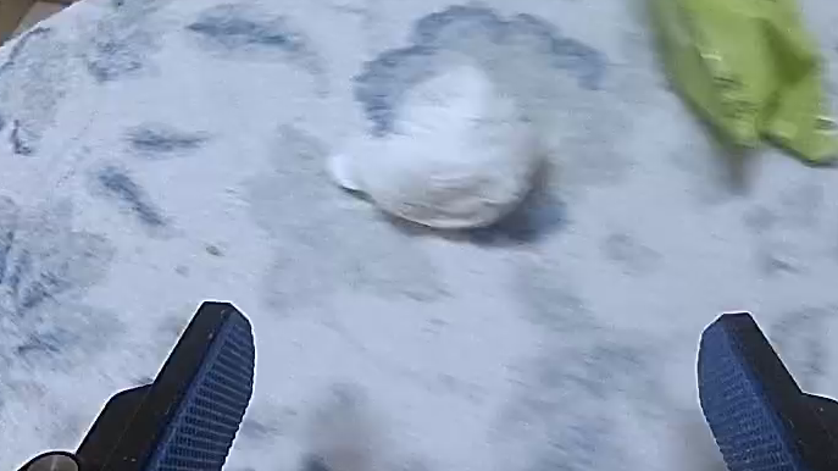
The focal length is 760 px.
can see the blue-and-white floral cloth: Yes
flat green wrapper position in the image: (737, 38)
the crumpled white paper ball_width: 4.3 cm
